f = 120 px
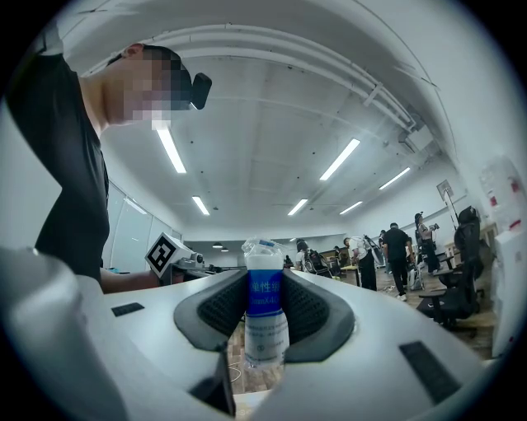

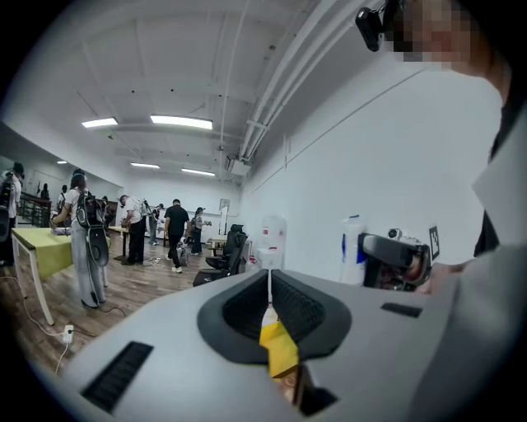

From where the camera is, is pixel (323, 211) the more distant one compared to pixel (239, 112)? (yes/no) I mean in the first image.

yes

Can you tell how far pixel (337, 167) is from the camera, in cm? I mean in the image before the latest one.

The depth is 233 cm.

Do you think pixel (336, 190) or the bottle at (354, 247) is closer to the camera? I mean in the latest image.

The bottle at (354, 247) is closer.

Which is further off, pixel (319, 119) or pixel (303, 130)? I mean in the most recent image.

pixel (303, 130)

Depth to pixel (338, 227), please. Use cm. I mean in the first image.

Roughly 630 cm.

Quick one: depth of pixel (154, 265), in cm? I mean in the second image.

212 cm, roughly.

